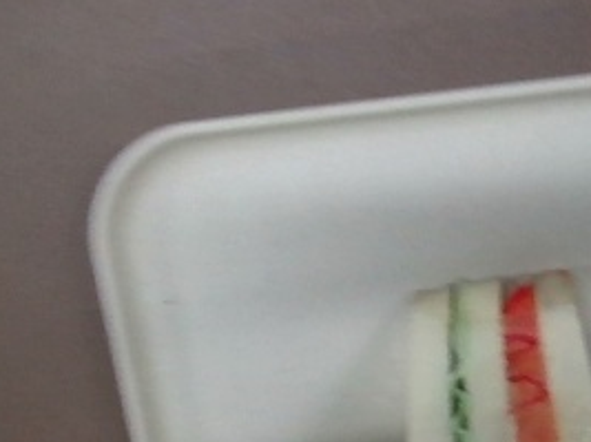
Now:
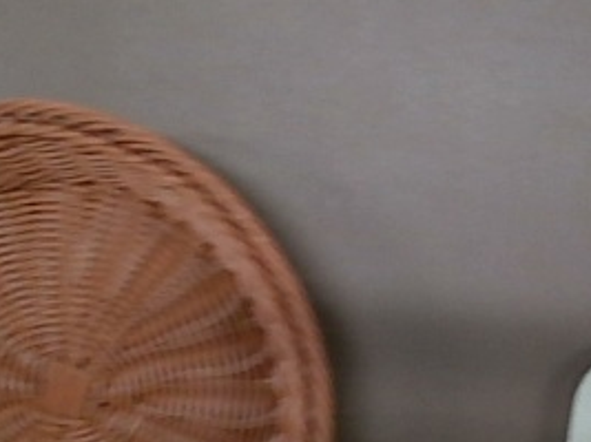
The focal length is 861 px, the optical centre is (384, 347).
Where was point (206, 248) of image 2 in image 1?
out of view
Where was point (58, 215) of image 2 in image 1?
out of view
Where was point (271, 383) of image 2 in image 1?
out of view
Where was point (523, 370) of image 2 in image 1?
[17, 222]
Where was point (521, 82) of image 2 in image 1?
out of view
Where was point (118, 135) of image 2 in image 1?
out of view
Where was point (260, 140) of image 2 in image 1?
out of view
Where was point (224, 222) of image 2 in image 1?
out of view
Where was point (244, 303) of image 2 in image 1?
out of view
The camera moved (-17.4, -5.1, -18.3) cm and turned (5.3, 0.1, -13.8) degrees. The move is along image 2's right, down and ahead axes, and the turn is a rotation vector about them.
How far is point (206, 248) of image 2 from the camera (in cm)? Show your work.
In image 1: out of view, so can't triangulate
Depth ~ 43.7 cm
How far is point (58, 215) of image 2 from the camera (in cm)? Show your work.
In image 1: out of view, so can't triangulate
Depth ~ 44.3 cm
